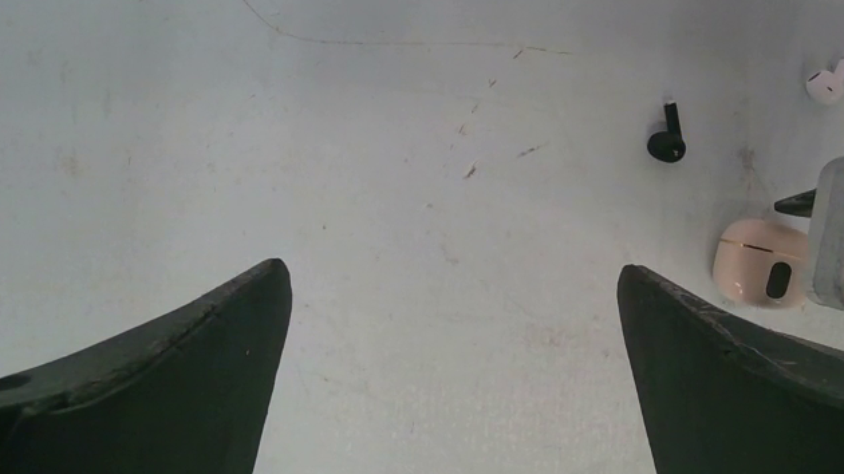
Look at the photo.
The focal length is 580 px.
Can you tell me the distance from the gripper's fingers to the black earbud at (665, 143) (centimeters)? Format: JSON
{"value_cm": 18.5}
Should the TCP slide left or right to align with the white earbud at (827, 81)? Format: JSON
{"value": "right"}
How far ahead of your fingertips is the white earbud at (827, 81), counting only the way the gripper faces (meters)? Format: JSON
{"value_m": 0.166}
